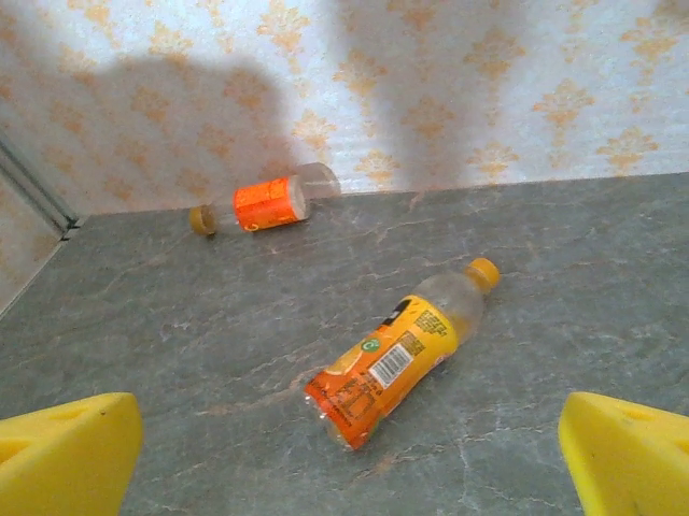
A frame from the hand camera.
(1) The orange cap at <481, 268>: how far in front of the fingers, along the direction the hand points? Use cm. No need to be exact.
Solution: About 27 cm along the axis.
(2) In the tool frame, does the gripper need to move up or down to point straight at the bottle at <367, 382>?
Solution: To aim directly at the bottle at <367, 382>, the end effector must shift, in its own frame, down.
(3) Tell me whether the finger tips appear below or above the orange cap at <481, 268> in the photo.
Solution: In the photo, the finger tips are below the orange cap at <481, 268>.
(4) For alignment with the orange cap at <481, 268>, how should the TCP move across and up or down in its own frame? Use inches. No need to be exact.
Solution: It's 5 in to the right and 4 in down.
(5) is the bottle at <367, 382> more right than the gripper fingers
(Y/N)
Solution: Y
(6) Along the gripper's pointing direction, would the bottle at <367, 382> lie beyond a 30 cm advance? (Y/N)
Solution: N
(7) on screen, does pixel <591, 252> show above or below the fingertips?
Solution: In the 2D image, pixel <591, 252> is above the fingertips.
